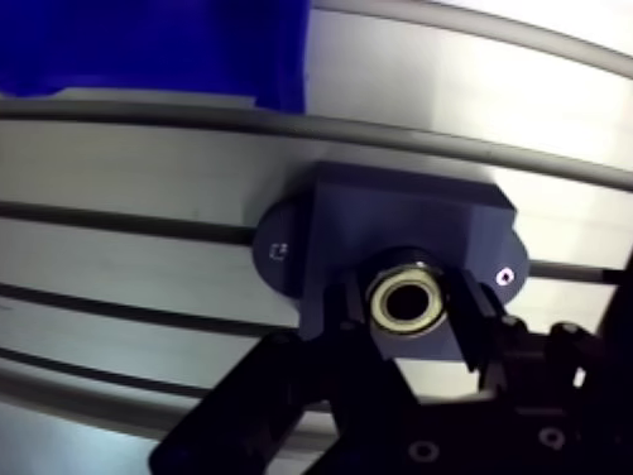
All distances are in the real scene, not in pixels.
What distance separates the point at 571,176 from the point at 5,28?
0.731 ft

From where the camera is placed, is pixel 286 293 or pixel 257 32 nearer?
pixel 257 32

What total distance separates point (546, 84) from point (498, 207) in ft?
0.179

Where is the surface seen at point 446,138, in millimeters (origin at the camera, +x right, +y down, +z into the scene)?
(52, -40, 187)

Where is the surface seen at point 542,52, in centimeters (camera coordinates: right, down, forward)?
(8.7, -7.2, 16.3)

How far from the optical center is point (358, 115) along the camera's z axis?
178mm

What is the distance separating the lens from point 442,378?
24.1cm

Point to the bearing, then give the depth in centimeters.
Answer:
(402, 303), 18.0 centimeters

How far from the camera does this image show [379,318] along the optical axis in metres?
0.178

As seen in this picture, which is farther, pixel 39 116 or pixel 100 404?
pixel 100 404

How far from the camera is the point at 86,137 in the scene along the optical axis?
184 millimetres

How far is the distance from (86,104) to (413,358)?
0.576 ft

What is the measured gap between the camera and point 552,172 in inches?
7.52

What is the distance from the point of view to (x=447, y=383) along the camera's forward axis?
0.243 meters

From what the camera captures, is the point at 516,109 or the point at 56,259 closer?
the point at 516,109

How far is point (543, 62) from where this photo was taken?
0.164 metres

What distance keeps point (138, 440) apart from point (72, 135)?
0.580 ft

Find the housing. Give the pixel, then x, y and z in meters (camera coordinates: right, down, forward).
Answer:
(421, 215), at (0.037, -0.008, 0.171)

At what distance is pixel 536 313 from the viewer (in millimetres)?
220
